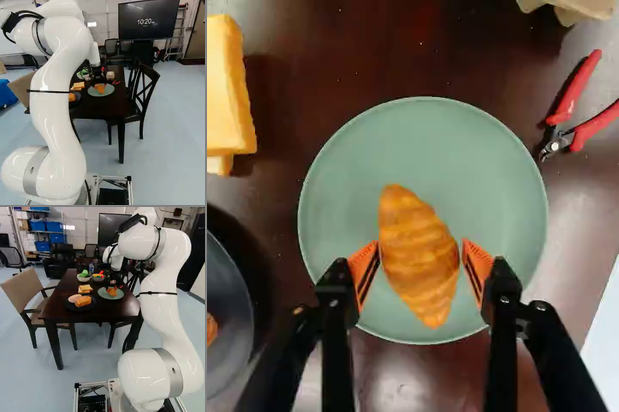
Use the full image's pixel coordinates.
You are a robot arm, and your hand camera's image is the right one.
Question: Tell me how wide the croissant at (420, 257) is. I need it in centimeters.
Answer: roughly 6.3 cm

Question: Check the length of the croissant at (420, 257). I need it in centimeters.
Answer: roughly 10.9 cm

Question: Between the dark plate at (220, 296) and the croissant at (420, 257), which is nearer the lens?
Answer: the croissant

